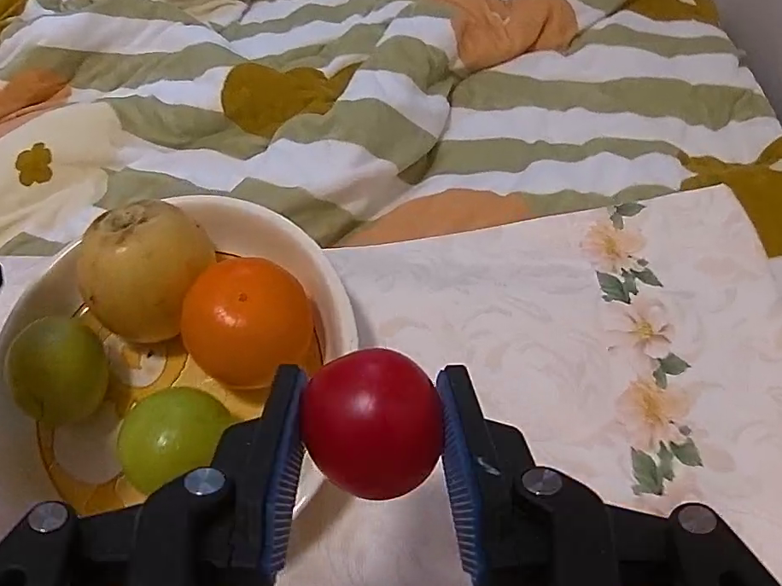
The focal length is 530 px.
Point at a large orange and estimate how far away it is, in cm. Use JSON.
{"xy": [246, 313], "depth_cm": 21.1}
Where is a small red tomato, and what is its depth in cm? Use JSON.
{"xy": [369, 409], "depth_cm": 9.9}
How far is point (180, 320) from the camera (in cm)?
22.3
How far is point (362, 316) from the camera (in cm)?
26.1
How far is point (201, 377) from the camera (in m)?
0.244
